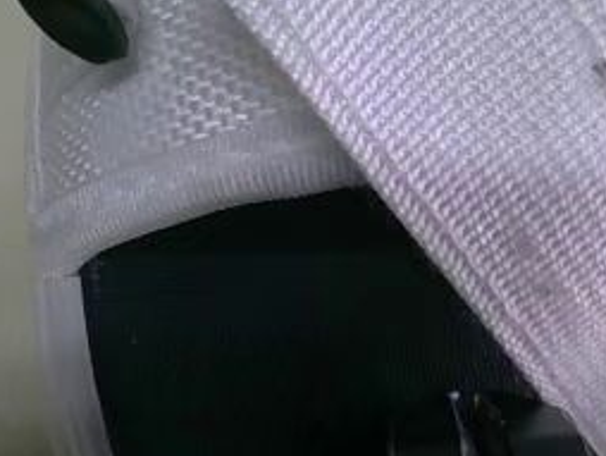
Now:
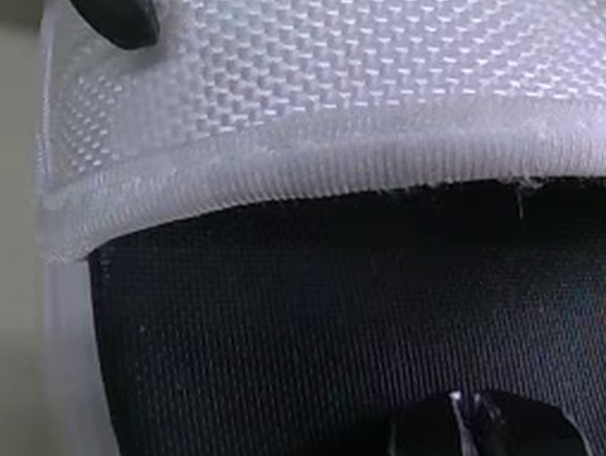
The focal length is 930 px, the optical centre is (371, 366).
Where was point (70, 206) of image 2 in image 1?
[58, 222]
